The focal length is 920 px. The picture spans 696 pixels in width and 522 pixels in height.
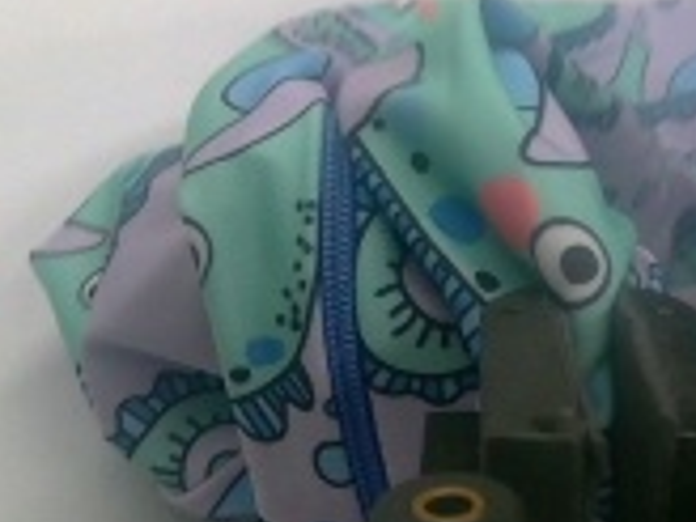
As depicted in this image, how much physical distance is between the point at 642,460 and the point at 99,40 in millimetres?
235

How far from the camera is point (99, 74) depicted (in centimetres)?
27.0

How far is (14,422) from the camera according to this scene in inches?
7.36

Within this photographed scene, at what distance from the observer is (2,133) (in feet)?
0.804

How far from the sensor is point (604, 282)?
105 mm

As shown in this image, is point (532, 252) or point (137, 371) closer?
point (532, 252)

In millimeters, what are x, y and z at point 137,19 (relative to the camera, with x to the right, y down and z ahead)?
(-60, -70, 293)

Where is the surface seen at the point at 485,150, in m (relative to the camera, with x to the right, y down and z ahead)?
(0.016, -0.013, 0.108)

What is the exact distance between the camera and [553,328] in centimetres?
9.6

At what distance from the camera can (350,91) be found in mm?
117

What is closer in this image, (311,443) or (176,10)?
(311,443)

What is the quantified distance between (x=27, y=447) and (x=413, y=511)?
13.0 cm

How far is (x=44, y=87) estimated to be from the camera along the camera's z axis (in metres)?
0.261

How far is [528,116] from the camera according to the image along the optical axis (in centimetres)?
11.5

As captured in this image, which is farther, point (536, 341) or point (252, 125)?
point (252, 125)

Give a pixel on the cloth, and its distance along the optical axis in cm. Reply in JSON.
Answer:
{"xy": [401, 201], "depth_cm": 11.0}

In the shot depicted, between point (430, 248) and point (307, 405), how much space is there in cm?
2.6

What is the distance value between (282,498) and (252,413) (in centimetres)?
1.4
